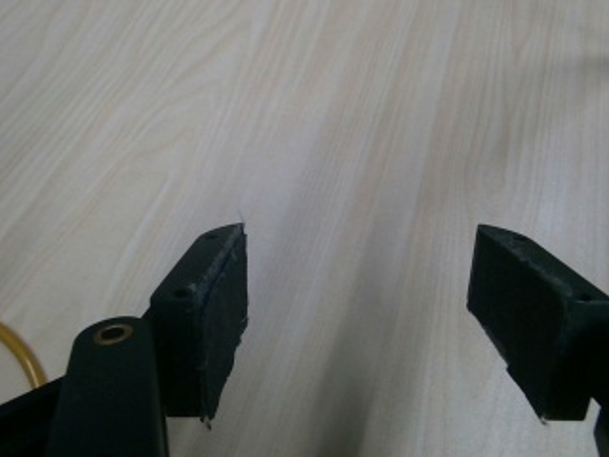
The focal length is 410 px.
Q1. Roughly how far is the point at (86,258) from the point at (16,244) in the actual scene, in millimetres?
A1. roughly 37 millimetres

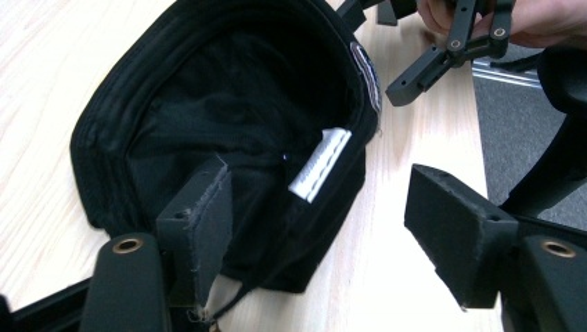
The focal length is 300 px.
Q2. Roughly how far is the point at (168,152) from the point at (90,191) in the actual scene, in millimetres?
A2. roughly 55 millimetres

